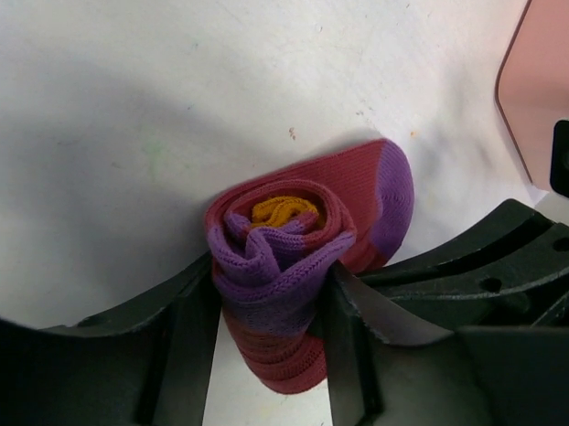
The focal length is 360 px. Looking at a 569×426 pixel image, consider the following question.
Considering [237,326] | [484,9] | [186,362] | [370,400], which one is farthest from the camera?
[484,9]

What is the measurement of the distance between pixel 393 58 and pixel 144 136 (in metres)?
0.143

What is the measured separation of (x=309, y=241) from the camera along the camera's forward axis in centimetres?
13.2

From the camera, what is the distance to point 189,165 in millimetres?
131

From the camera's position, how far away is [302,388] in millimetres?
161

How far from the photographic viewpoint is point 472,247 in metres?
0.170

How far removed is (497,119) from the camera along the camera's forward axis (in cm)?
32.4

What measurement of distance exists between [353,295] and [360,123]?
121mm

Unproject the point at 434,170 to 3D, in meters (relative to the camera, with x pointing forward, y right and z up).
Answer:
(0.266, 0.112, 0.032)

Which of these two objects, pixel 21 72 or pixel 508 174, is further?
pixel 508 174

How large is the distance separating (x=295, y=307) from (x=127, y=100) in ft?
0.289

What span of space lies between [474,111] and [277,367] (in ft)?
0.824

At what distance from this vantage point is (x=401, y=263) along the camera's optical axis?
0.175 metres

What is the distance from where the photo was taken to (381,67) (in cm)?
18.8

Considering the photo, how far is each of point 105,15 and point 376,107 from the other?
0.458 ft

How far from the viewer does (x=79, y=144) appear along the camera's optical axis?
0.105 meters

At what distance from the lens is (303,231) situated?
0.139m

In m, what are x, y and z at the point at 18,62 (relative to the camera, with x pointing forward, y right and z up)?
(0.091, -0.068, 0.038)

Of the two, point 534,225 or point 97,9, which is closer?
point 97,9

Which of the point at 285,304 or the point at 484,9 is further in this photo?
the point at 484,9

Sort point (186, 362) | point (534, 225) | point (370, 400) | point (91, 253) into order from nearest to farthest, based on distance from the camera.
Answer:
1. point (370, 400)
2. point (186, 362)
3. point (91, 253)
4. point (534, 225)

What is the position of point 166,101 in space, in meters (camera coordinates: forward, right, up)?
(0.118, -0.039, 0.037)

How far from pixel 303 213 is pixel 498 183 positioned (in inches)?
12.92
